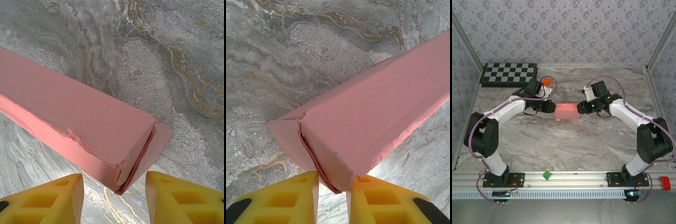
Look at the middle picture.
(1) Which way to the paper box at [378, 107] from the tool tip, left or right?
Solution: right
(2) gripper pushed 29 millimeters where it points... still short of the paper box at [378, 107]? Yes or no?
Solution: no
